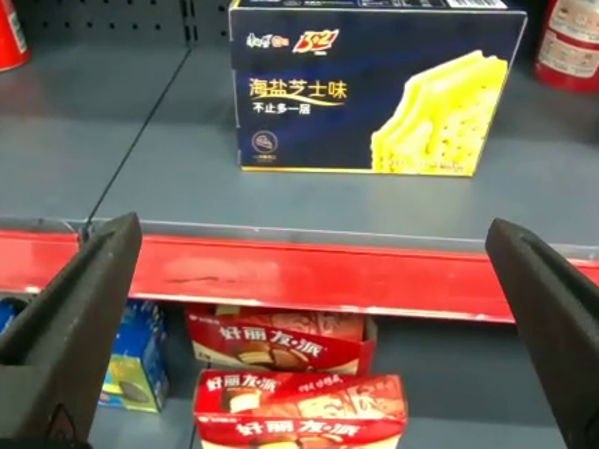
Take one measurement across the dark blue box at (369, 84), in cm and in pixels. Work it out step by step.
True span ≈ 16.8 cm
Edge pixels: (234, 80), (503, 88)
Span in pixels = √((503 − 234)² + (88 − 80)²) = 269 px
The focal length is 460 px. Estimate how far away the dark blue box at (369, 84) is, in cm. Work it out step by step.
Distance from the camera = focal length × true span ÷ span in pixels = 460 × 16.8 ÷ 269 = 28.7 cm
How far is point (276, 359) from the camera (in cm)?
62.6
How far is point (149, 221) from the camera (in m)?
0.281
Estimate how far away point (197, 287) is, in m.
0.283
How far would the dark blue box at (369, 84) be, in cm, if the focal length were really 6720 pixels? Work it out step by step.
Distance from the camera = focal length × true span ÷ span in pixels = 6720 × 16.8 ÷ 269 = 419.7 cm
